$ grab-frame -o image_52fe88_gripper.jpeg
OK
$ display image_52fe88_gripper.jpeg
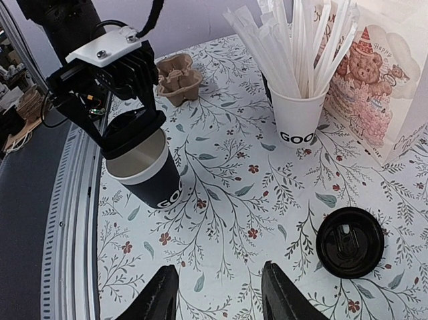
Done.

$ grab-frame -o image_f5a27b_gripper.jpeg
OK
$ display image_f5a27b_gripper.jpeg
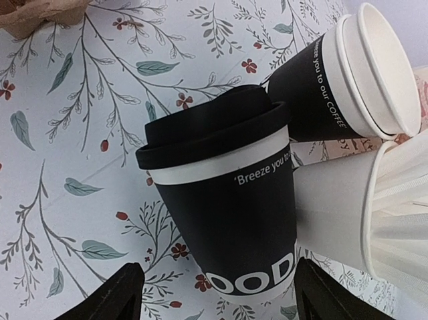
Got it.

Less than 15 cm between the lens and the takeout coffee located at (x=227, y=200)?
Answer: yes
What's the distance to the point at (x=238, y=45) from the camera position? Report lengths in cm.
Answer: 20.1 cm
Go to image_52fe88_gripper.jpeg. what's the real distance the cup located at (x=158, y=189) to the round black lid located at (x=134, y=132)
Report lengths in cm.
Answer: 8.9 cm
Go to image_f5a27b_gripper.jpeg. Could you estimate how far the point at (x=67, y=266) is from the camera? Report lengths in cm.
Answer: 12.1 cm
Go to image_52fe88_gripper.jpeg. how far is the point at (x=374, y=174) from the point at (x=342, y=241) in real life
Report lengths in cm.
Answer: 12.8 cm
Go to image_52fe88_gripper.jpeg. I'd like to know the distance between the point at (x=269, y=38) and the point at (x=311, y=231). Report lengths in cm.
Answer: 23.6 cm
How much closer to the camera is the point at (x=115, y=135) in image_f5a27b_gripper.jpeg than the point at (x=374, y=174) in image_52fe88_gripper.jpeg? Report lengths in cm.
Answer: 14.4 cm
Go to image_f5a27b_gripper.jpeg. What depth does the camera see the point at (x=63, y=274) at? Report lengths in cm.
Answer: 11.9 cm
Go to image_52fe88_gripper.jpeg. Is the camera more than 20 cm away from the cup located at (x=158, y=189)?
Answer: yes
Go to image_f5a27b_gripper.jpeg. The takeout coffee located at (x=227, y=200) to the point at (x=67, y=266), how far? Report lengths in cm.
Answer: 12.3 cm
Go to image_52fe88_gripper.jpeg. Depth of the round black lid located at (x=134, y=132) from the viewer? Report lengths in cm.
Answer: 22.3 cm
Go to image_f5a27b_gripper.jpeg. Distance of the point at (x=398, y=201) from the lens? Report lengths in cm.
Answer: 8.9 cm
